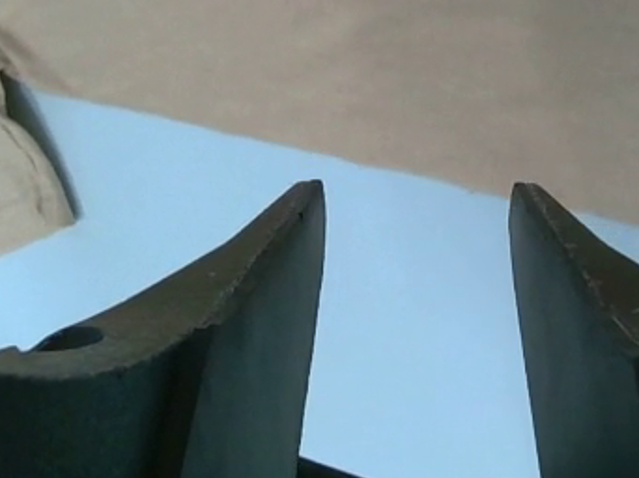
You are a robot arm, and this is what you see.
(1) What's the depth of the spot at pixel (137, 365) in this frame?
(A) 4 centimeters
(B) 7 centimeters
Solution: (B) 7 centimeters
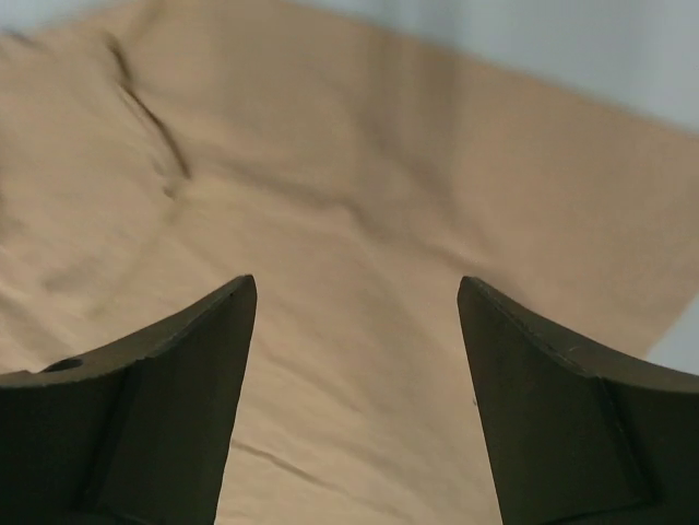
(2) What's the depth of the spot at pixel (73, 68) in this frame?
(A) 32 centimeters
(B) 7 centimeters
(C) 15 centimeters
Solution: (A) 32 centimeters
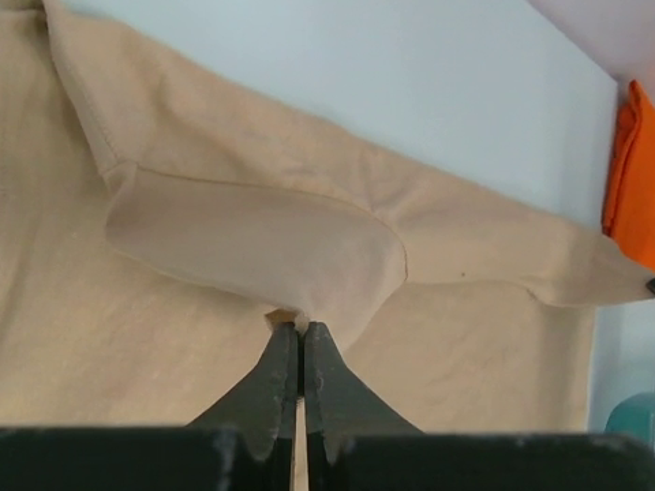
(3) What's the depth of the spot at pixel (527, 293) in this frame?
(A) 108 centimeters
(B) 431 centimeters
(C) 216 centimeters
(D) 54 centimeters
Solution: (D) 54 centimeters
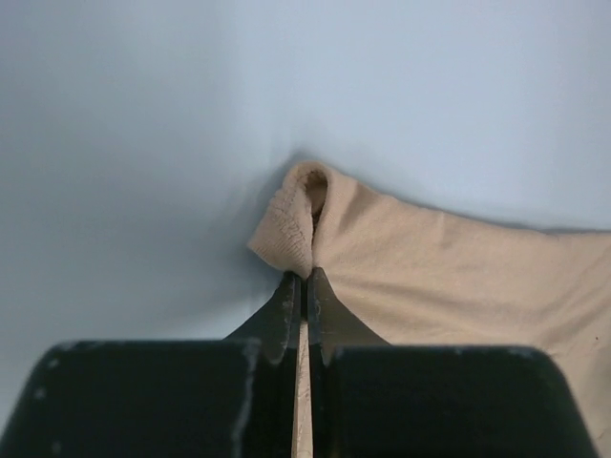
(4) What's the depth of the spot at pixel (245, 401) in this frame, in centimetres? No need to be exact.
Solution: 3 centimeters
